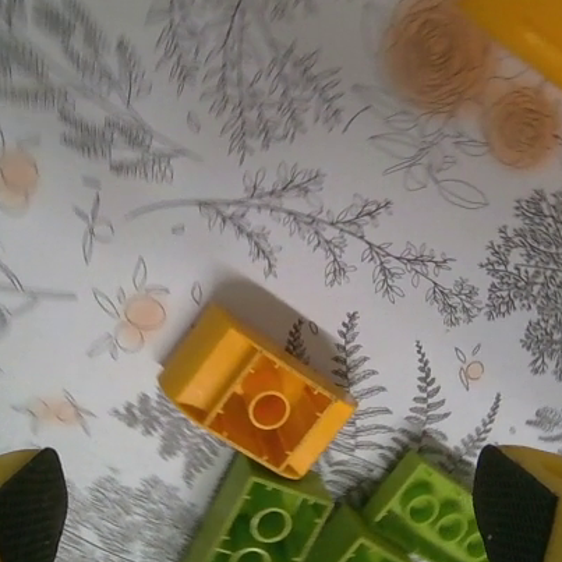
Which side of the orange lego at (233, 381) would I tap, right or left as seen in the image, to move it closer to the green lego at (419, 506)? left
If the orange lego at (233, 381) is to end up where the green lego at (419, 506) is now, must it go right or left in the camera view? right
